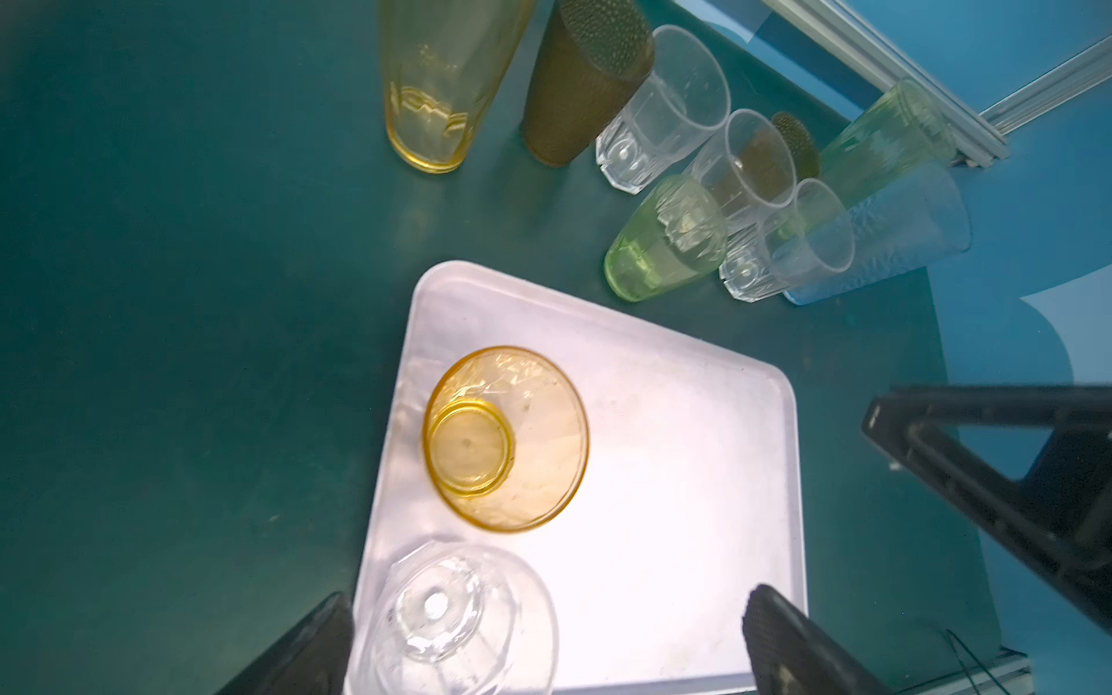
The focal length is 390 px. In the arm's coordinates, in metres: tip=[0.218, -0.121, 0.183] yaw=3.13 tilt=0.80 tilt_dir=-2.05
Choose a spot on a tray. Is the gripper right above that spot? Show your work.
Tray: at (692, 481)
Spot straight below the gripper: (430, 531)
Error right in the picture ≈ 0.219 m
Error up in the picture ≈ 0.026 m
Picture right, in the arm's axes = (cos(yaw), sin(yaw)) = (cos(3.13), sin(3.13)) = (-1.000, 0.012)
Picture up, in the arm's axes = (-sin(yaw), cos(yaw)) = (-0.012, -1.000)
Move = error right * picture right + error up * picture up = 0.219 * (-1.000, 0.012) + 0.026 * (-0.012, -1.000) = (-0.219, -0.023) m
New position = tip + move = (0.218, -0.121) + (-0.219, -0.023) = (-0.001, -0.144) m
Distance to move = sqrt((-0.219)^2 + (-0.023)^2) = 0.220 m
Lined up (within 0.02 m)? 0.220 >= 0.02, so no
